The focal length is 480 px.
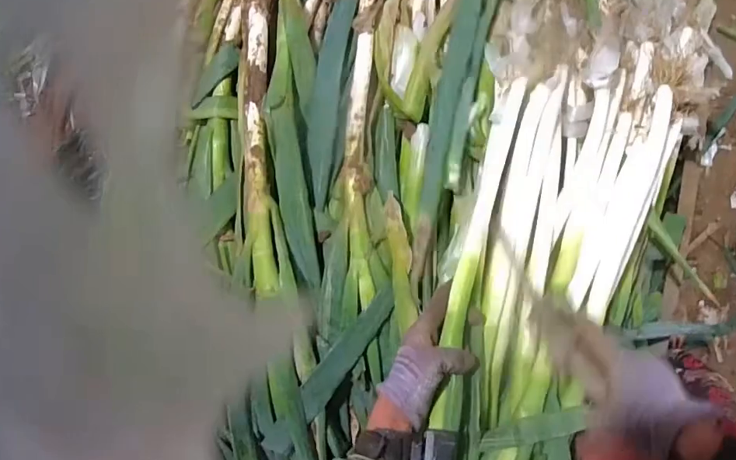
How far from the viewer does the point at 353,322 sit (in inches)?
21.66

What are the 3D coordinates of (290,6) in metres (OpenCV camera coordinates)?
(-0.115, -0.270, 0.553)

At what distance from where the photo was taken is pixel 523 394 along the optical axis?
0.485m

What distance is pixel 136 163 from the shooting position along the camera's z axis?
59.6 centimetres

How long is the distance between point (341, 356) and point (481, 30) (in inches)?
17.16

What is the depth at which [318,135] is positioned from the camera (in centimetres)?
58.1

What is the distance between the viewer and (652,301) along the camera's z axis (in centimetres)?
66.7

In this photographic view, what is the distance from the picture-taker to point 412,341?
0.460 meters

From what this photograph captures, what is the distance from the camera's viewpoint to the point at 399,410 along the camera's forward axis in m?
0.435

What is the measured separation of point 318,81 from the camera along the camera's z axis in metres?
0.579

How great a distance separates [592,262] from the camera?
50.5cm

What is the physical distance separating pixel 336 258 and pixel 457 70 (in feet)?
0.884

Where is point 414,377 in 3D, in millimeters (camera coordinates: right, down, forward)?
(37, 137, 435)

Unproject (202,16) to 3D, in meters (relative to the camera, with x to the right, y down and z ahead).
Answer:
(-0.247, -0.272, 0.580)
